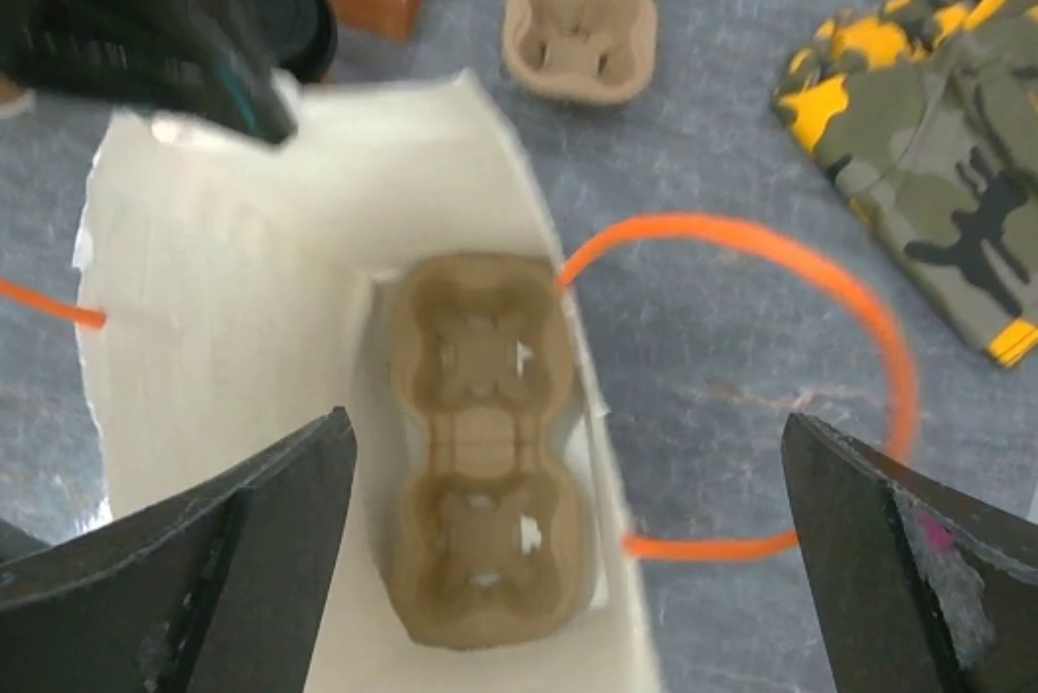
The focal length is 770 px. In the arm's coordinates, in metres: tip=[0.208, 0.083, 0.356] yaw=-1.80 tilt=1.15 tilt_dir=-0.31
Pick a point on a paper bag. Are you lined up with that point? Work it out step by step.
Paper bag: pixel (239, 263)
Spot straight below the gripper: (477, 505)
Offset right in the picture ≈ -0.105 m
Offset up in the picture ≈ 0.085 m
Picture right, in the arm's axes = (cos(yaw), sin(yaw)) = (cos(-1.80), sin(-1.80)) = (-0.227, -0.974)
Picture up, in the arm's axes = (-sin(yaw), cos(yaw)) = (0.974, -0.227)
Move = offset right * picture right + offset up * picture up = -0.105 * (-0.227, -0.974) + 0.085 * (0.974, -0.227) = (0.107, 0.083) m
Target = tip + move = (0.208, 0.083) + (0.107, 0.083) = (0.315, 0.166) m
Distance to move = sqrt(0.107^2 + 0.083^2) = 0.135 m
Lined up (within 0.02 m)? 0.135 >= 0.02, so no
